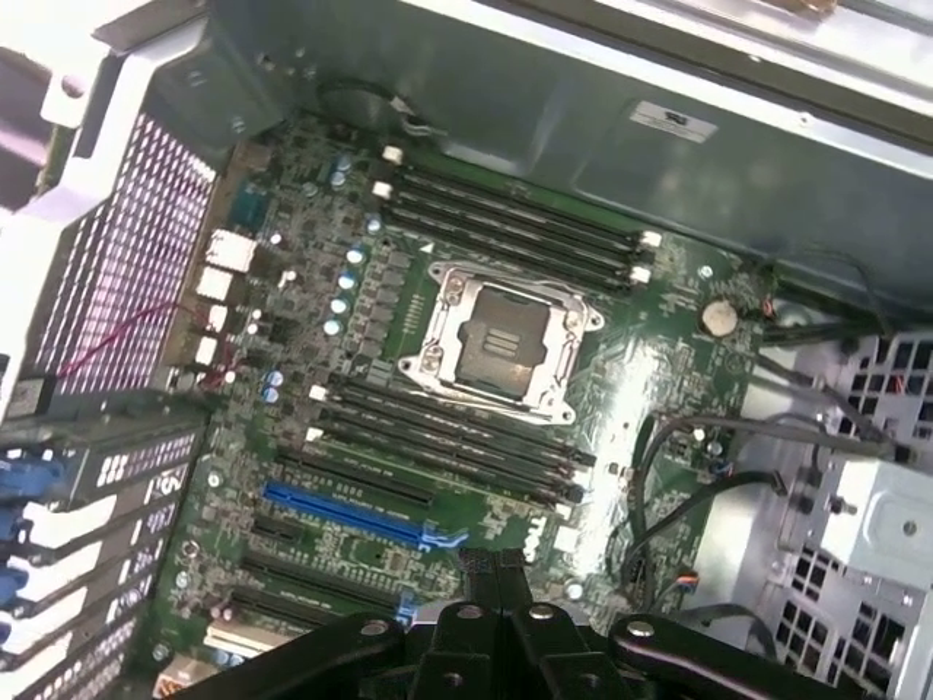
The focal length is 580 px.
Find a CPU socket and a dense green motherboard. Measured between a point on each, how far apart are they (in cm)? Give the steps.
CPU socket: pixel (500, 349), depth ≈ 32.5 cm
Dense green motherboard: pixel (322, 419), depth ≈ 31.4 cm
Difference across the image ≈ 10.5 cm
Depth difference = 32.5 − 31.4 = 1.1 cm
Total distance = √(difference across the image² + depth difference²) = √(10.5² + 1.1²) = 10.6 cm
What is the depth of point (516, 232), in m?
0.328
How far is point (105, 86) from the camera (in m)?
0.188
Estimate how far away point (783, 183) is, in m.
0.230
